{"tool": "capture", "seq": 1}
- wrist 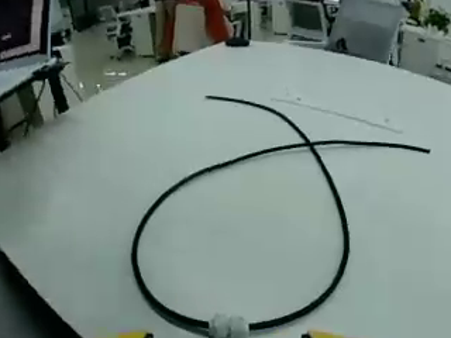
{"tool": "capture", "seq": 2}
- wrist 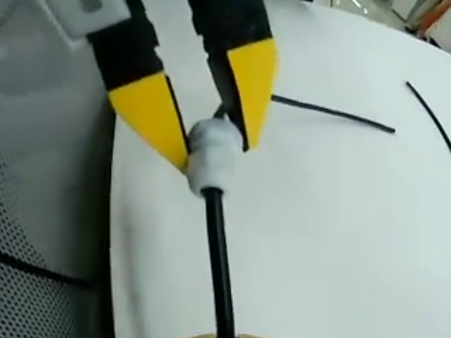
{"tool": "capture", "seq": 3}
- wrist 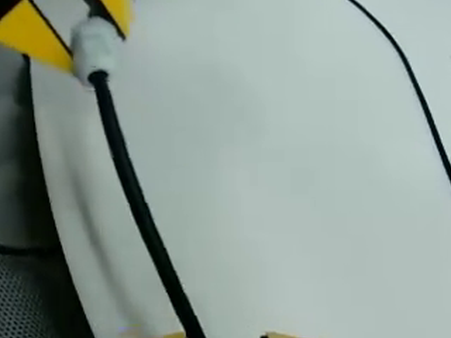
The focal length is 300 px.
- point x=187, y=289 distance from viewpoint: 6.6 inches.
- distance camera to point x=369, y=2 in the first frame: 46.6 inches.
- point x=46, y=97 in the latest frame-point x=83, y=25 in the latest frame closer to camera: Point x=83, y=25 in the latest frame.
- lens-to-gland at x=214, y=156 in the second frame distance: 4.4 inches.
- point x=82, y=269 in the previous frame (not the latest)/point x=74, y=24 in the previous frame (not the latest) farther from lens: Point x=82, y=269 in the previous frame (not the latest).
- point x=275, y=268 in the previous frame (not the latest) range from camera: 7.9 inches.
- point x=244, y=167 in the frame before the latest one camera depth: 9.7 inches.
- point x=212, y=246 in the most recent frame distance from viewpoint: 7.1 inches.
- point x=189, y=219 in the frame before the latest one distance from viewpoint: 8.3 inches.
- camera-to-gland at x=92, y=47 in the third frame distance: 4.2 inches.
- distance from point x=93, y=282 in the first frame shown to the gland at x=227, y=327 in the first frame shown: 5.5 inches.
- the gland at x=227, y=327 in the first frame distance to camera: 8.5 inches.
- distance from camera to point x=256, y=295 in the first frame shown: 9.5 inches.
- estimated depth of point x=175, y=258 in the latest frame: 6.9 inches.
